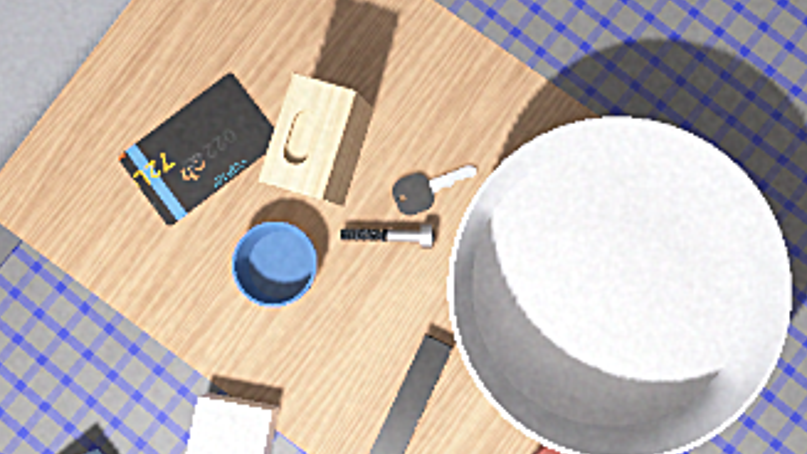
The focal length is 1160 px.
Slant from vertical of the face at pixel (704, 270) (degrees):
90 deg
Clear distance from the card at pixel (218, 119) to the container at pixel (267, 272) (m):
0.037 m
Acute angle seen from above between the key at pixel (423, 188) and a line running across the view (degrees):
21 deg
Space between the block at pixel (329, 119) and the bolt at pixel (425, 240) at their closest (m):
0.013 m
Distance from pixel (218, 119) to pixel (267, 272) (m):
0.097 m
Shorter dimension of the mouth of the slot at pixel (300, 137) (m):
0.014 m
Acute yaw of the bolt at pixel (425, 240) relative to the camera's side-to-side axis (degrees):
2 deg
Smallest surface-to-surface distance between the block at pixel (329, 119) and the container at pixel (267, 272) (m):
0.019 m
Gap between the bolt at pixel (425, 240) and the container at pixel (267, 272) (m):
0.015 m
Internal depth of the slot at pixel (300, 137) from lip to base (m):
0.006 m
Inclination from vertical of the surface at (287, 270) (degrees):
90 deg
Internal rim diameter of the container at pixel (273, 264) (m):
0.045 m
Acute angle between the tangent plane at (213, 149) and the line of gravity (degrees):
90 deg
